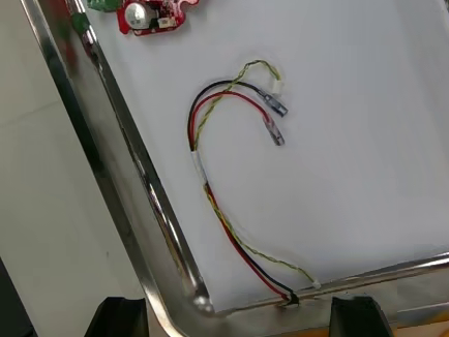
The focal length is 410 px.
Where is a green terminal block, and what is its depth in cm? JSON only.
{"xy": [100, 2], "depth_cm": 25.9}
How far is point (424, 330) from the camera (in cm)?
27.0
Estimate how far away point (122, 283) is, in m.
0.32
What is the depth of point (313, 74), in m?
0.25
